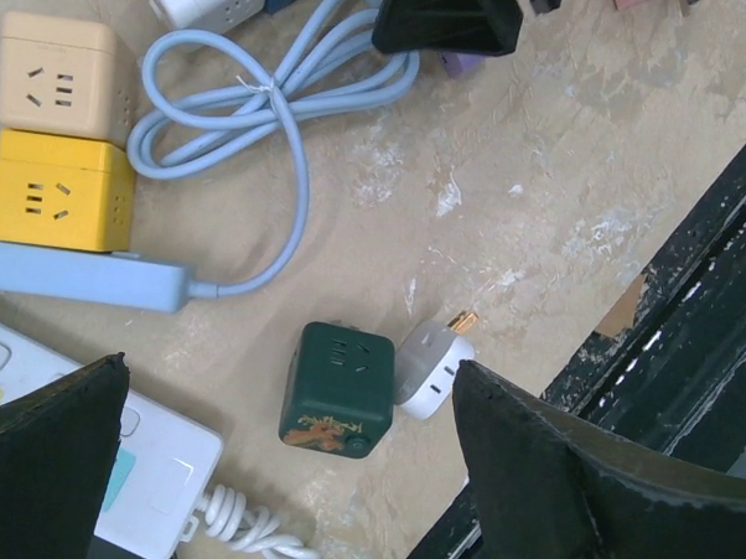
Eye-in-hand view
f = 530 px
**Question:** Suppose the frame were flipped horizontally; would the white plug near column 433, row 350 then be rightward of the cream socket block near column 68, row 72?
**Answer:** no

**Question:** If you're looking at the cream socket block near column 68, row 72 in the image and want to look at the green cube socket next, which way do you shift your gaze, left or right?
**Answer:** right

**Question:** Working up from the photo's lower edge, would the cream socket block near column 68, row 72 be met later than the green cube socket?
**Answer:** yes

